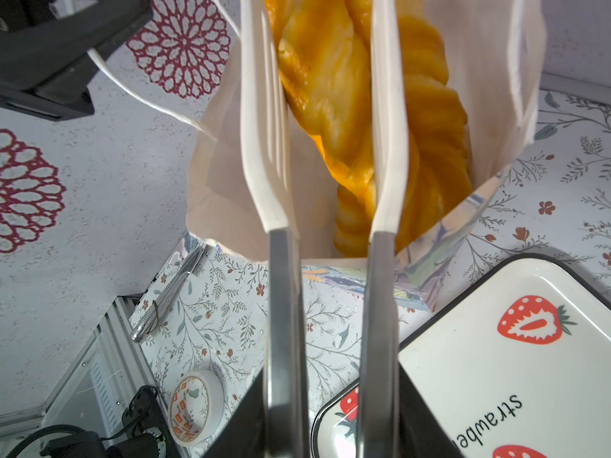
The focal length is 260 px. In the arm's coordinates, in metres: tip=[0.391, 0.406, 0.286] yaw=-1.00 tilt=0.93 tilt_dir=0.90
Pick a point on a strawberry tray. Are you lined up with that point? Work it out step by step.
Strawberry tray: pixel (538, 374)
Where the gripper would land, going straight down: (334, 370)
Error right in the image ≈ 0.115 m
Error up in the image ≈ -0.018 m
Image right, in the arm's axes = (cos(yaw), sin(yaw)) = (cos(-1.00), sin(-1.00)) = (0.540, -0.841)
Image up, in the arm's axes = (-sin(yaw), cos(yaw)) = (0.841, 0.540)
Move = error right * image right + error up * image up = 0.115 * (0.540, -0.841) + (-0.018) * (0.841, 0.540) = (0.047, -0.106) m
Target = tip + move = (0.391, 0.406) + (0.047, -0.106) = (0.438, 0.300) m
Distance to move = sqrt(0.047^2 + (-0.106)^2) = 0.116 m
Lined up (within 0.02 m)? 0.116 >= 0.02, so no
